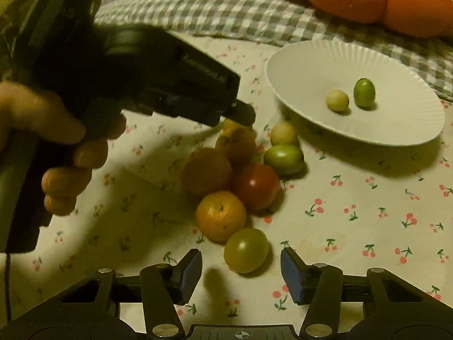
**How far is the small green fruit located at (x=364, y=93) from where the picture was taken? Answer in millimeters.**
Roughly 254 mm.

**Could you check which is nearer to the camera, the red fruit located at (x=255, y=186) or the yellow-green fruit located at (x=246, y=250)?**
The yellow-green fruit.

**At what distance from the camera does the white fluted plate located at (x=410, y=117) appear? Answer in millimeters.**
Roughly 238 mm.

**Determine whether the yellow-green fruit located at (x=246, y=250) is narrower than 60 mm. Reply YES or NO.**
YES.

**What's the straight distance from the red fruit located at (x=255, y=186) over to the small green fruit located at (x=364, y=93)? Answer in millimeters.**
Roughly 176 mm.

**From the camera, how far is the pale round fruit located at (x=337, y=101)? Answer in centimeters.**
Roughly 25.2 cm.

